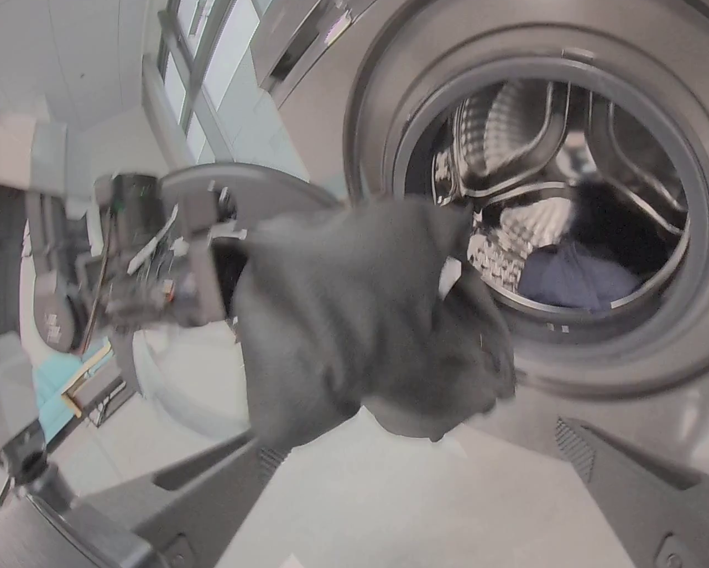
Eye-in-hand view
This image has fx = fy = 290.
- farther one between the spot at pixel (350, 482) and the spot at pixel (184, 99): The spot at pixel (184, 99)
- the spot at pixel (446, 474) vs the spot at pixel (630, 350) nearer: The spot at pixel (630, 350)
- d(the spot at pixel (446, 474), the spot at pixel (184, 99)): 3.561 metres
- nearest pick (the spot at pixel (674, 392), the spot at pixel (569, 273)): The spot at pixel (674, 392)
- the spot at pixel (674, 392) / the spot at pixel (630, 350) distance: 0.076 metres
